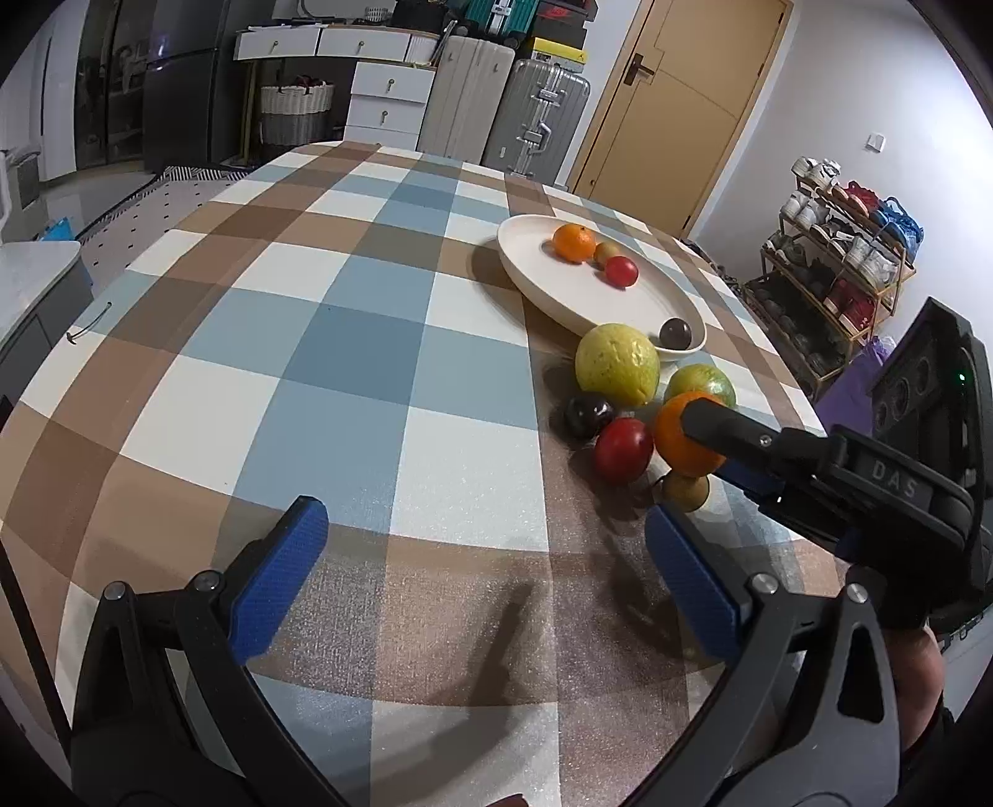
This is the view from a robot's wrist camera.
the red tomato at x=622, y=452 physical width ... 32 millimeters
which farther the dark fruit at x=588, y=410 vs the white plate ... the white plate
